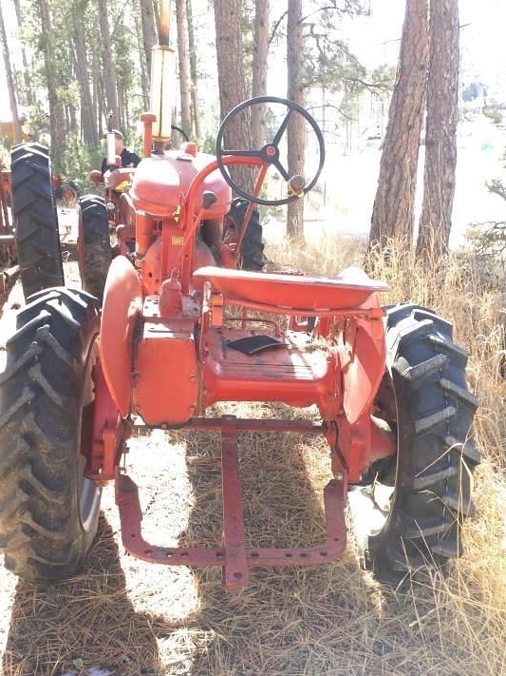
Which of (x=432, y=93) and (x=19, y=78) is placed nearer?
(x=432, y=93)

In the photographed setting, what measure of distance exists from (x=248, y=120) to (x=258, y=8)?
4903mm

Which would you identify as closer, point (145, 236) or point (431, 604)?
point (431, 604)

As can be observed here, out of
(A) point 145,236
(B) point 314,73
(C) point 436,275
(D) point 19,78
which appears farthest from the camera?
(D) point 19,78

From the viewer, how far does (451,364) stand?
2.40 meters

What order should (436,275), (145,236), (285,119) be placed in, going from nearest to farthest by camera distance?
(285,119) → (145,236) → (436,275)

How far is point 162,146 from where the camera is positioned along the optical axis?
4.66 m

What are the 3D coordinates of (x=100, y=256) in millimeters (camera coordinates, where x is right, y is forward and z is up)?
(-1380, 5603, 737)

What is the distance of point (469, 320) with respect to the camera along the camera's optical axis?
430 centimetres

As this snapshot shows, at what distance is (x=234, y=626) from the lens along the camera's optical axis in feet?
7.83

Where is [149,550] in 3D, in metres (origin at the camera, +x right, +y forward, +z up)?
(-0.37, 2.26, -0.77)

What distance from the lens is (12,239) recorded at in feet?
18.8

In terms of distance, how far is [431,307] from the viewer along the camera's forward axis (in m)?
4.77

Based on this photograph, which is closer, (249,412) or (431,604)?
(431,604)

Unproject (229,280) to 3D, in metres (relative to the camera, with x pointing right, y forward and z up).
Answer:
(-0.08, 1.98, 0.18)

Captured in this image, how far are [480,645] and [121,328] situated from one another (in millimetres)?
1689

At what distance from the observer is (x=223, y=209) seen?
391 cm

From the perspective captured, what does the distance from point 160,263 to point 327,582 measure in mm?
2001

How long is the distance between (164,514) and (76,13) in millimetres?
17069

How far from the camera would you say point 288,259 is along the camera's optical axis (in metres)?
8.34

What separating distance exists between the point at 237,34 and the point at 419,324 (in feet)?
19.8

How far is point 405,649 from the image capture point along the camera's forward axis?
2.27 meters

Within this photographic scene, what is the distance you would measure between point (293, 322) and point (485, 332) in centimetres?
162
